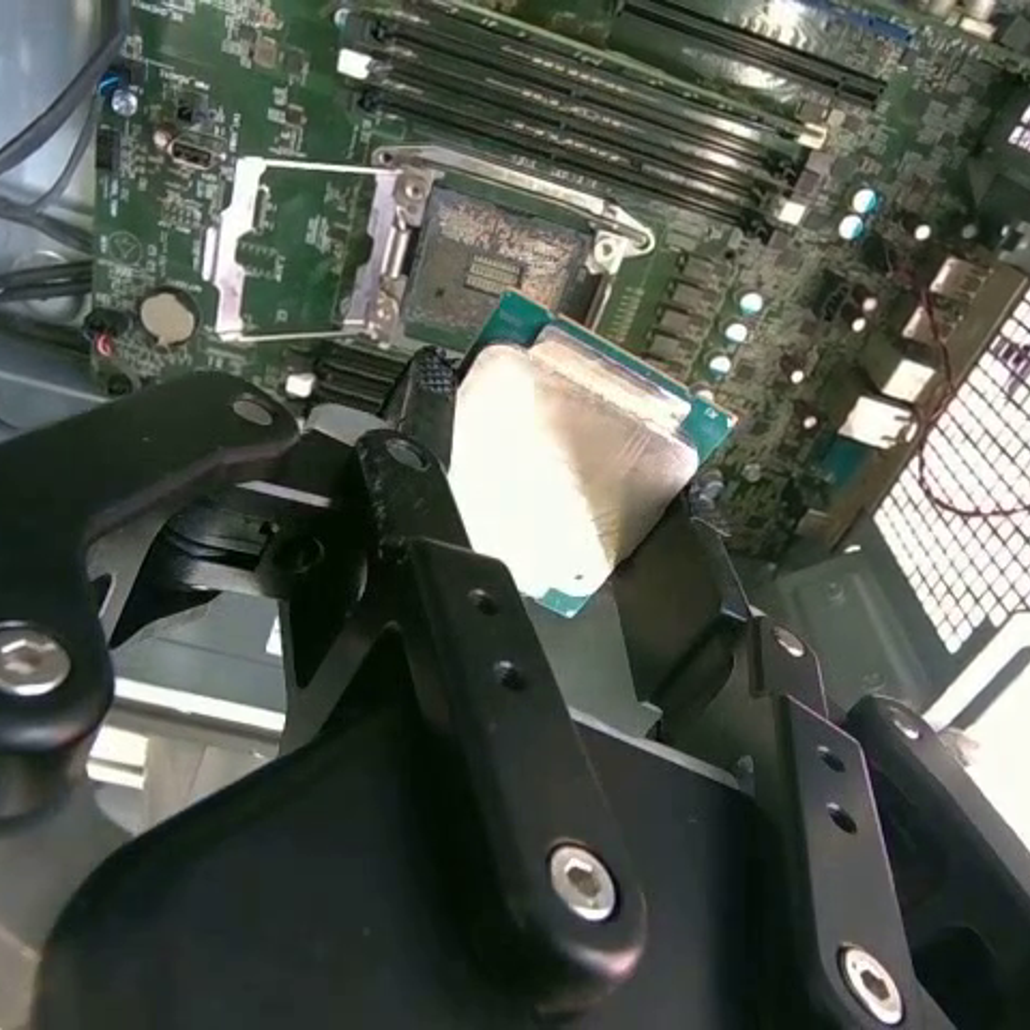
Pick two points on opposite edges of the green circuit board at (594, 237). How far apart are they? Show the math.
Physical span ≈ 28.8 cm
Edges: (102, 135), (913, 304)
Span in pixels = √((913 − 102)² + (304 − 135)²) = 828 px
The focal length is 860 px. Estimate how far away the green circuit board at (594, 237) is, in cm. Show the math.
Distance = focal length × physical span / span in pixels = 860 × 28.8 / 828 = 29.9 cm
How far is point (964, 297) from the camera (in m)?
0.296
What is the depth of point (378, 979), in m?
0.057
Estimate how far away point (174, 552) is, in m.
0.101
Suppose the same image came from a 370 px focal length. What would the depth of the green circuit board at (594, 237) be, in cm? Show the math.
Distance = focal length × physical span / span in pixels = 370 × 28.8 / 828 = 12.9 cm
